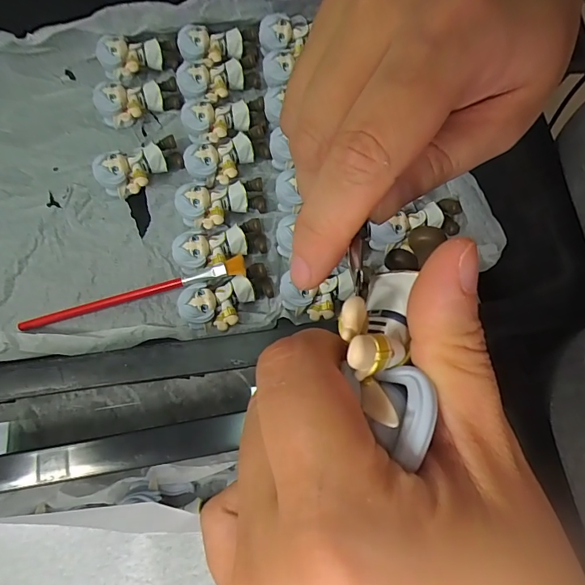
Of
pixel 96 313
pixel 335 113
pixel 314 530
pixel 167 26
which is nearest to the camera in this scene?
pixel 314 530

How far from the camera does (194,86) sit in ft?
1.039

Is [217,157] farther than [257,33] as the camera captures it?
No

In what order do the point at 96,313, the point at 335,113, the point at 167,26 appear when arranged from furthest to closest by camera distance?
the point at 167,26 > the point at 96,313 > the point at 335,113

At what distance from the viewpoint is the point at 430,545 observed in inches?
2.64

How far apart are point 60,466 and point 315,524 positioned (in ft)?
0.528

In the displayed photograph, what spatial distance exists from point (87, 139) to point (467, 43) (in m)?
0.323

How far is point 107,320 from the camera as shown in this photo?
0.938 feet

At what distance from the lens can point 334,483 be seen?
69mm

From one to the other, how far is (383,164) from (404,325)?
0.039 metres

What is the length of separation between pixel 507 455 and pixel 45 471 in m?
0.188

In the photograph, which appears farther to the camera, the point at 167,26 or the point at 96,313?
the point at 167,26

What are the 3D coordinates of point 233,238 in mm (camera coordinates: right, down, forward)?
(-41, -37, 280)

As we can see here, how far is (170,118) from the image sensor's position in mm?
331

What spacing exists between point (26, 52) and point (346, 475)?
422 mm

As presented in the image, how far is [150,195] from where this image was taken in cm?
30.6

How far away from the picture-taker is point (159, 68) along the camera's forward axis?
1.122 ft

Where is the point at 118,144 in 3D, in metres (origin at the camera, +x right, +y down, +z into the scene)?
(-0.140, -0.120, 0.327)

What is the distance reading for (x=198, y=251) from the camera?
0.907ft

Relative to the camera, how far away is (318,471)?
70mm

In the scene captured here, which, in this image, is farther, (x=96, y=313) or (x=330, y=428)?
(x=96, y=313)

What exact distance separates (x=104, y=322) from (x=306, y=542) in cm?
25.8

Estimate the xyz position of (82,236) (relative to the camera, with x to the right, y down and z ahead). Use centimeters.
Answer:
(-15.9, -4.3, 30.7)
